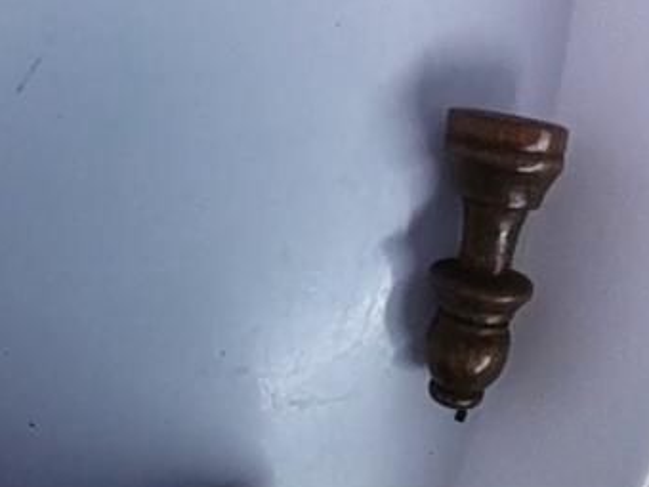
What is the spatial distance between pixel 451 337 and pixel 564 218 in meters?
0.025

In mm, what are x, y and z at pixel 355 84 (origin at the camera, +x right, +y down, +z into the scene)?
(4, -21, 89)

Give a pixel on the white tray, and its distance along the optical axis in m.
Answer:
[174, 134], 0.082 m

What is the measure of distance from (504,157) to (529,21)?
0.088ft

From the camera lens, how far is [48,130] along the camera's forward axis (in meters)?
0.076

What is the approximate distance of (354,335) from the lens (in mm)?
98

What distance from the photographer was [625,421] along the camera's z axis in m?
0.083

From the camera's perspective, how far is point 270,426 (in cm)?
9.7

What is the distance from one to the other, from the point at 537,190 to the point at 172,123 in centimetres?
4.9

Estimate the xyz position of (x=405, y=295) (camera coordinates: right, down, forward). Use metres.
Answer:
(0.012, 0.008, 0.099)

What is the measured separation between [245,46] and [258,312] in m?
0.035

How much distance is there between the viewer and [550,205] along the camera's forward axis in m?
0.102

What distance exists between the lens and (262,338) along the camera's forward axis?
0.093 metres

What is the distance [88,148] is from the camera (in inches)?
3.08

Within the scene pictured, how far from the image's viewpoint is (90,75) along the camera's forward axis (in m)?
0.076
